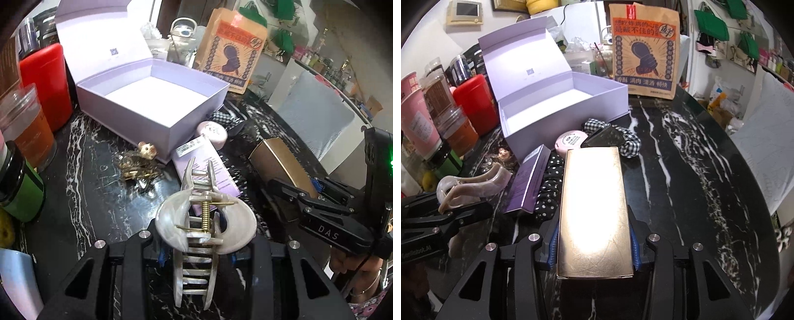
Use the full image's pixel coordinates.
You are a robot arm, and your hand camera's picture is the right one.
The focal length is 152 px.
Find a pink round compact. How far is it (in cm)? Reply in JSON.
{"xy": [571, 140], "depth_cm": 20.7}
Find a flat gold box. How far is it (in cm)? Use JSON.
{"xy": [595, 206], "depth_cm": 9.6}
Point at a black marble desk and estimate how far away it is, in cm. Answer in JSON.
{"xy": [683, 172], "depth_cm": 17.6}
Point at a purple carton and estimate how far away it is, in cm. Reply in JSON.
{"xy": [530, 182], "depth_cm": 14.9}
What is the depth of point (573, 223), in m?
0.090
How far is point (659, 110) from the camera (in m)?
0.283
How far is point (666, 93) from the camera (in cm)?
30.3
